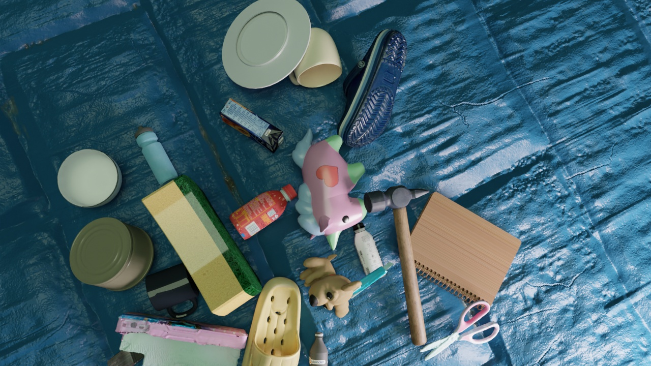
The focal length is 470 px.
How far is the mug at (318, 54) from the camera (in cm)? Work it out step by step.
Edges: (322, 29), (296, 85)
Real span parallel to the image plane ≈ 12.9 cm
Span in pixels = √((322 - 296)² + (85 - 29)²) = 62 px
Depth = focal length × real span / span in pixels = 470 × 12.9 / 62 = 97.8 cm
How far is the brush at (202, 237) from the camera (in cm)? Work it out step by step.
Edges: (165, 183), (242, 304)
Real span parallel to the image plane ≈ 26.1 cm
Span in pixels = √((242 - 165)² + (304 - 183)²) = 143 px
Depth = focal length × real span / span in pixels = 470 × 26.1 / 143 = 85.8 cm
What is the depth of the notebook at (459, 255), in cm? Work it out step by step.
Edges: (414, 225), (504, 277)
Real span parallel to the image plane ≈ 21.5 cm
Span in pixels = √((504 - 414)² + (277 - 225)²) = 104 px
Depth = focal length × real span / span in pixels = 470 × 21.5 / 104 = 97.2 cm
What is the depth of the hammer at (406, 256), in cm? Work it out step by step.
Edges: (416, 188), (414, 344)
Real span parallel to the image plane ≈ 30.8 cm
Span in pixels = √((416 - 414)² + (344 - 188)²) = 156 px
Depth = focal length × real span / span in pixels = 470 × 30.8 / 156 = 92.8 cm
